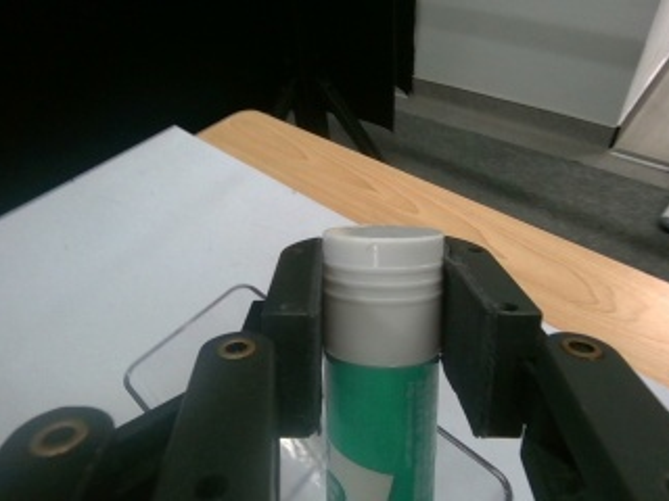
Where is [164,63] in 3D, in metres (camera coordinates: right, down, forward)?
(-0.385, -0.423, 1.026)

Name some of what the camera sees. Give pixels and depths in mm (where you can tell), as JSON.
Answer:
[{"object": "clear box", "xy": [180, 347]}, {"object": "tube", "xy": [379, 345], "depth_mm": 87}]

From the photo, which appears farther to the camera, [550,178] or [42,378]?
[550,178]

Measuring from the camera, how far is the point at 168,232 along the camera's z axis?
1.259 ft

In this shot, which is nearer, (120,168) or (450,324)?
(450,324)

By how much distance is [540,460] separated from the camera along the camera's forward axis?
68 mm

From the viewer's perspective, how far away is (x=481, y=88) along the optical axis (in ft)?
5.565

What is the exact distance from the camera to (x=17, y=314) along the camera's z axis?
33.5cm

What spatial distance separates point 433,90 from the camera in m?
1.840

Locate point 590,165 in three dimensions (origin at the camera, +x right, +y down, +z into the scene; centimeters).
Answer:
(82.1, -27.1, 143.8)

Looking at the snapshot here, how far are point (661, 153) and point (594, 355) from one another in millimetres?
1691

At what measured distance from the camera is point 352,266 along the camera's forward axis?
8.8cm

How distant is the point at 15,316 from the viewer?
33.4 cm

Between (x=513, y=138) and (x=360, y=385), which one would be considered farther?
(x=513, y=138)

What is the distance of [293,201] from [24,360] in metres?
0.229

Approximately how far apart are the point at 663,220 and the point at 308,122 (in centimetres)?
110.3

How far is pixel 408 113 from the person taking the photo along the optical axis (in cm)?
179.2

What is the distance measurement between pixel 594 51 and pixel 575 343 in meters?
1.601
